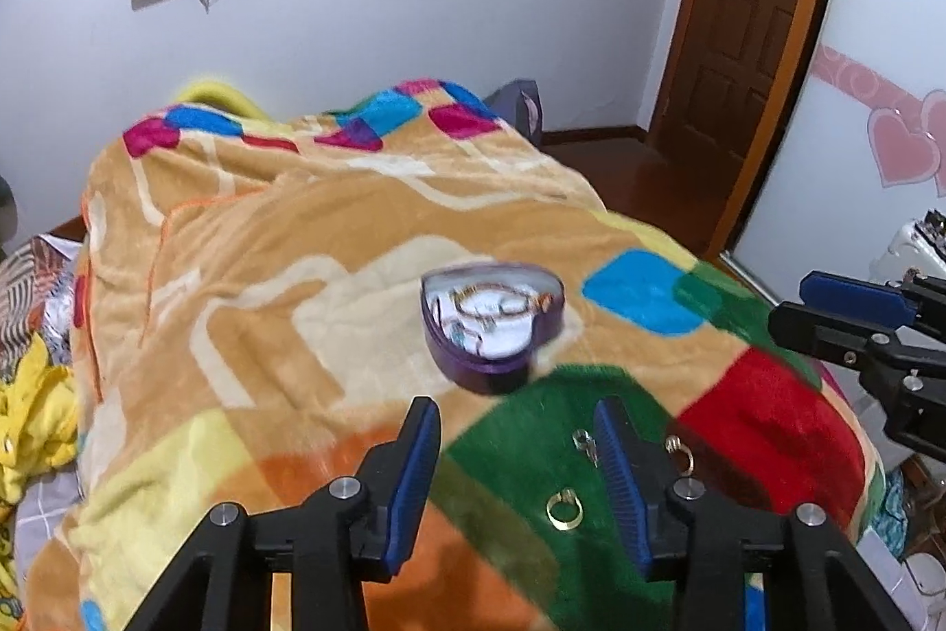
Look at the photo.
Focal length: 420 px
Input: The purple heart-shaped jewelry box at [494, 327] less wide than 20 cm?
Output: Yes.
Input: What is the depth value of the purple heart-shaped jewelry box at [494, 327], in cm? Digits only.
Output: 26.9
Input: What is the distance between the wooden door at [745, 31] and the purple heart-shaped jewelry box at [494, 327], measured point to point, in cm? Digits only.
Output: 193.3
